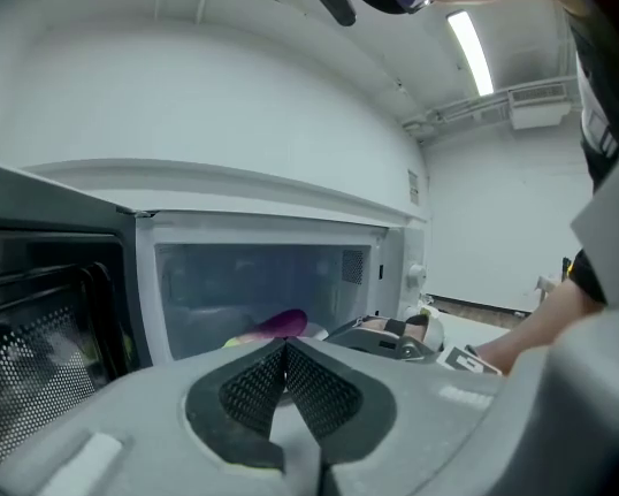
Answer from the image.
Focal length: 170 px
A string stretched from the point at 410,175 to the point at 168,313 would measure 3.34 meters.
A string stretched from the point at 315,123 to the point at 354,242 would measure 1.67 meters.
A string stretched from the point at 404,136 to the point at 270,128 would measure 2.57 meters.
Of the pair the point at 410,175 and the point at 168,313, the one farther out is the point at 410,175.
Compared with the point at 315,123, the point at 404,136 is farther from the lens by 1.12 meters.
The camera depth at the point at 348,343 is 0.17 meters.
The camera is separated from the point at 354,242 by 0.25 meters.
